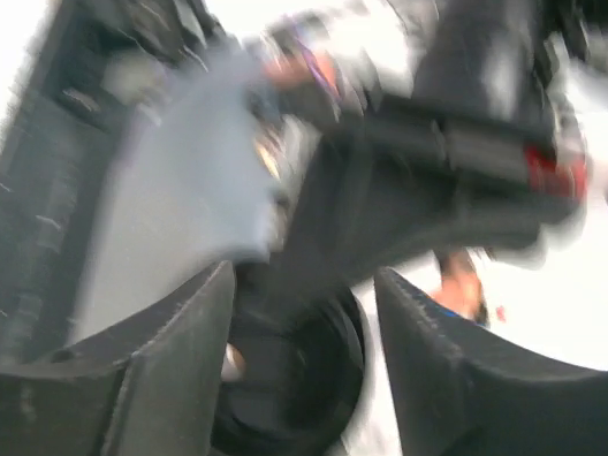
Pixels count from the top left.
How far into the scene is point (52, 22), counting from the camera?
43.0 centimeters
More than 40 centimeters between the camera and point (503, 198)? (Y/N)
N
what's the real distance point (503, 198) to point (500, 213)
0.7 centimeters
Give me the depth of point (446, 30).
19.1 centimeters
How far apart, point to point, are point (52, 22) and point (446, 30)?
40.4 centimeters
